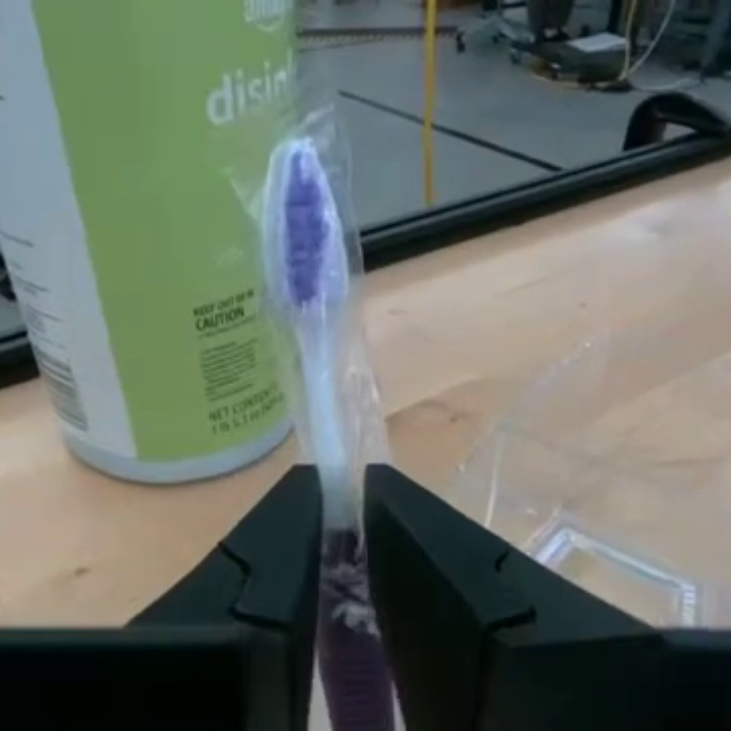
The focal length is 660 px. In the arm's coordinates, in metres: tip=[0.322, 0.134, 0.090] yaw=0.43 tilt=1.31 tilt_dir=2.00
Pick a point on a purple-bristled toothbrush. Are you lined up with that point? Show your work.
Purple-bristled toothbrush: pixel (311, 325)
Where the gripper would land if lowered vertically: (336, 486)
Error right in the picture ≈ -0.004 m
Error up in the picture ≈ 0.010 m
Picture right, in the arm's axes = (cos(yaw), sin(yaw)) = (cos(0.43), sin(0.43)) = (0.909, 0.417)
Picture up, in the arm's axes = (-sin(yaw), cos(yaw)) = (-0.417, 0.909)
Move = error right × picture right + error up × picture up = -0.004 × (0.909, 0.417) + 0.010 × (-0.417, 0.909) = (-0.008, 0.007) m
Target = tip + move = (0.322, 0.134) + (-0.008, 0.007) = (0.314, 0.141) m
Length of the move = √((-0.008)² + 0.007²) = 0.011 m
Lined up (within 0.02 m)? 0.011 < 0.02, so yes
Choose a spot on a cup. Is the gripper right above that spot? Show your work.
Cup: pixel (687, 478)
Where the gripper would land if lowered vertically: (336, 486)
Error right in the picture ≈ 0.141 m
Error up in the picture ≈ 0.097 m
Picture right, in the arm's axes = (cos(yaw), sin(yaw)) = (cos(0.43), sin(0.43)) = (0.909, 0.417)
Picture up, in the arm's axes = (-sin(yaw), cos(yaw)) = (-0.417, 0.909)
Move = error right × picture right + error up × picture up = 0.141 × (0.909, 0.417) + 0.097 × (-0.417, 0.909) = (0.088, 0.147) m
Target = tip + move = (0.322, 0.134) + (0.088, 0.147) = (0.410, 0.281) m
Length of the move = √(0.088² + 0.147²) = 0.171 m
Lined up (within 0.02 m)? 0.171 ≥ 0.02, so no
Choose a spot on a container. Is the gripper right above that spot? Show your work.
Container: pixel (137, 204)
Where the gripper would land if lowered vertically: (336, 486)
Error right in the picture ≈ -0.050 m
Error up in the picture ≈ 0.100 m
Picture right, in the arm's axes = (cos(yaw), sin(yaw)) = (cos(0.43), sin(0.43)) = (0.909, 0.417)
Picture up, in the arm's axes = (-sin(yaw), cos(yaw)) = (-0.417, 0.909)
Move = error right × picture right + error up × picture up = -0.050 × (0.909, 0.417) + 0.100 × (-0.417, 0.909) = (-0.087, 0.070) m
Target = tip + move = (0.322, 0.134) + (-0.087, 0.070) = (0.235, 0.204) m
Length of the move = √((-0.087)² + 0.070²) = 0.112 m
Lined up (within 0.02 m)? 0.112 ≥ 0.02, so no
